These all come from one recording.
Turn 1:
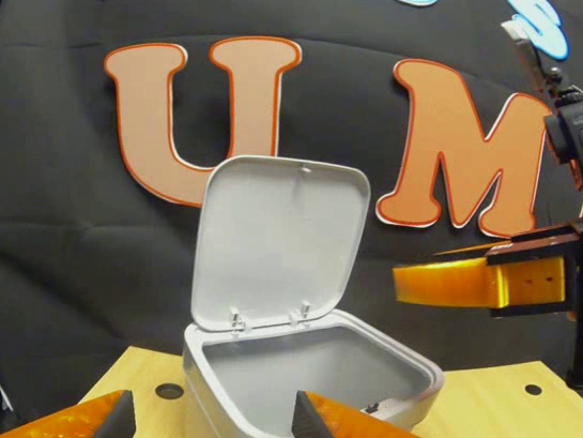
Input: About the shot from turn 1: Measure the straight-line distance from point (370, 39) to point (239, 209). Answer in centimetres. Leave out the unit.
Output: 44.4
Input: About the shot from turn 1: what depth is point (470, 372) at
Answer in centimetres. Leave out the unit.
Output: 73.9
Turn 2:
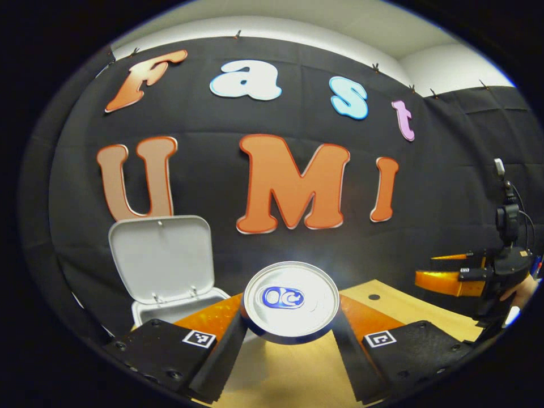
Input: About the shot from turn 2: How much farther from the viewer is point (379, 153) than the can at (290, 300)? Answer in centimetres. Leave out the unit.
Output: 54.7
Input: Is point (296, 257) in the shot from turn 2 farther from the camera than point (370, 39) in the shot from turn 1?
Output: yes
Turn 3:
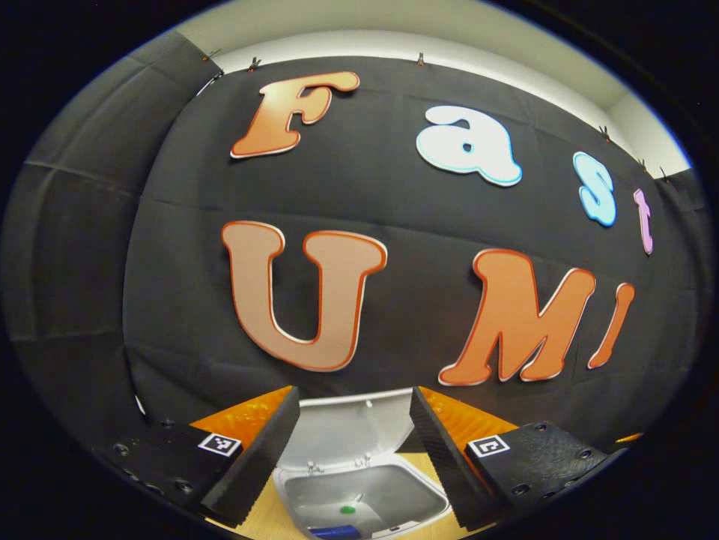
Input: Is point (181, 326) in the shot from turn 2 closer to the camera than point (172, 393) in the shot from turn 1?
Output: yes
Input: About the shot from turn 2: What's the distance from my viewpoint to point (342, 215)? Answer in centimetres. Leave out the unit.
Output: 63.7
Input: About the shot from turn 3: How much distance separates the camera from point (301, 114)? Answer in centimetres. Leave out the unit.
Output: 44.1
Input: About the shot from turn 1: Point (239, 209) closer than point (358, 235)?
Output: yes
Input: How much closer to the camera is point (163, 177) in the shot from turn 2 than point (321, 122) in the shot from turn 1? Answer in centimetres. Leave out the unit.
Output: 9.5
